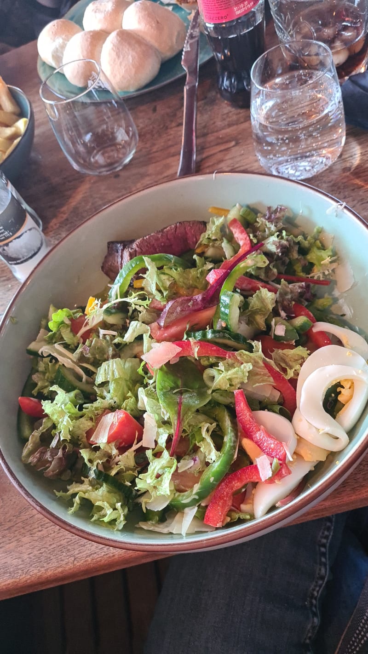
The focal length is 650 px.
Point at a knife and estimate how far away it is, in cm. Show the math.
Location: (190, 97)
Edge pixels: (186, 174), (197, 9)
Span in the image = √((197 - 186)² + (174 - 9)²) = 165 px
Physical span ≈ 15.1 cm
Depth = focal length · physical span / span in the image = 650 · 15.1 / 165 = 59.5 cm
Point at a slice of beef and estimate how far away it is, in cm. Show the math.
Location: (153, 245)
Edge pixels: (102, 262), (206, 227)
Span in the image = √((206 - 102)² + (262 - 227)²) = 110 px
Physical span ≈ 8.6 cm
Depth = focal length · physical span / span in the image = 650 · 8.6 / 110 = 50.8 cm
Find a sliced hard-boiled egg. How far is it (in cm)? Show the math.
Location: (279, 487)
Edge pixels: (254, 509), (315, 461)
Span in the image = √((315 - 254)² + (509 - 461)²) = 78 px
Physical span ≈ 4.6 cm
Depth = focal length · physical span / span in the image = 650 · 4.6 / 78 = 38.3 cm
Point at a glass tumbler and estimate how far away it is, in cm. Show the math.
Location: (296, 110)
Edge pixels: (295, 42), (299, 178)
Span in the image = √((299 - 295)² + (178 - 42)²) = 136 px
Physical span ≈ 10.8 cm
Depth = focal length · physical span / span in the image = 650 · 10.8 / 136 = 51.6 cm
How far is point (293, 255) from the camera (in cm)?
47.8
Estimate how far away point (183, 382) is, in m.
0.424
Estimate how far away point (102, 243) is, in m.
0.534
